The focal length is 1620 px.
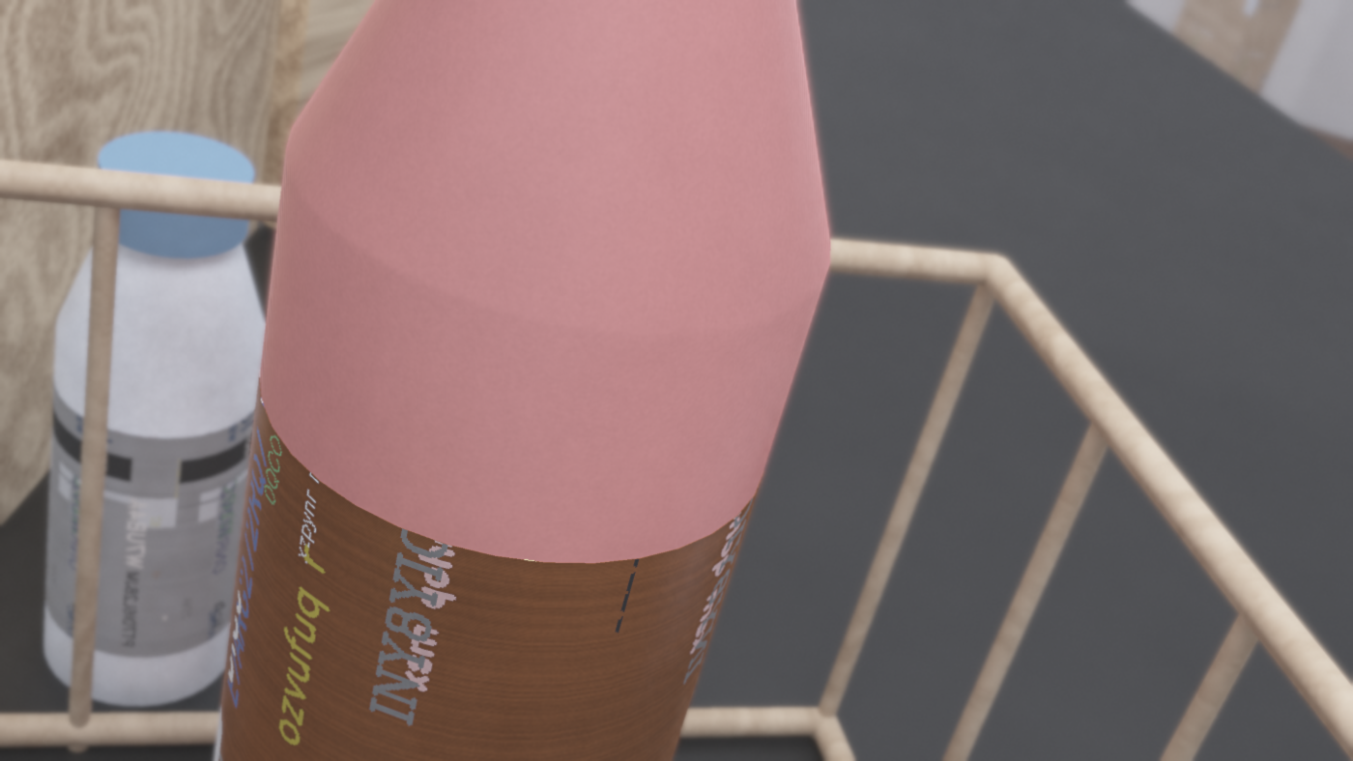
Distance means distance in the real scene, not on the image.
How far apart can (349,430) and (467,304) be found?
0.028m

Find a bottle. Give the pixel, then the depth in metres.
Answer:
[159,436], 0.334 metres

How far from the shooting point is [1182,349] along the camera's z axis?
2.179 ft

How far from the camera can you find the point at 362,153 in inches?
7.75

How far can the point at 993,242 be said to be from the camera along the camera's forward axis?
711 millimetres

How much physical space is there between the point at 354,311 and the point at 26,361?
0.772 ft

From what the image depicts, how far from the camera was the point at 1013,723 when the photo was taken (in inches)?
17.31

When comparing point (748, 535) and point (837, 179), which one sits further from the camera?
point (837, 179)

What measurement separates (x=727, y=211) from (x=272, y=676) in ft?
0.327

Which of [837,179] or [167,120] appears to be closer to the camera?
[167,120]

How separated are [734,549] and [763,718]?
0.180m

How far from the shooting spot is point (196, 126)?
18.87 inches

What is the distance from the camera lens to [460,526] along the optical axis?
20.8 cm

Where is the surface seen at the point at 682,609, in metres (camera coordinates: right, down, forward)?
(0.001, 0.033, 0.230)

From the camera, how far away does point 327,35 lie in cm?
54.0

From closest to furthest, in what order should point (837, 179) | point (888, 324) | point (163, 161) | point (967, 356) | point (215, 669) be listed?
1. point (163, 161)
2. point (967, 356)
3. point (215, 669)
4. point (888, 324)
5. point (837, 179)

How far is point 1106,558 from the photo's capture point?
51.9 cm

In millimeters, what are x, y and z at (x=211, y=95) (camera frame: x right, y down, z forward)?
(-140, -86, 485)
